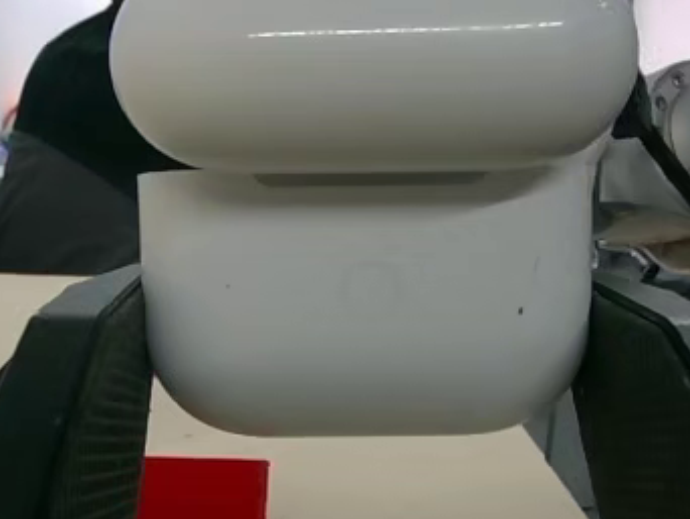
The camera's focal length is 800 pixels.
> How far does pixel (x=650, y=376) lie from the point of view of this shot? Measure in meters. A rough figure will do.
0.08 meters from the camera.
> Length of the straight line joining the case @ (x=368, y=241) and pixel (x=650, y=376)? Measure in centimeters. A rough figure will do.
The distance is about 3 centimeters.
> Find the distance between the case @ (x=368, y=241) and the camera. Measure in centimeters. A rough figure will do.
Looks like 8 centimeters.
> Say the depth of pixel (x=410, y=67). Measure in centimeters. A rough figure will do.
It's roughly 7 centimeters from the lens.
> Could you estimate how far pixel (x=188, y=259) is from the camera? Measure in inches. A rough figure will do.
3 inches from the camera.
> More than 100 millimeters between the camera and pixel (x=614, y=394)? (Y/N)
N
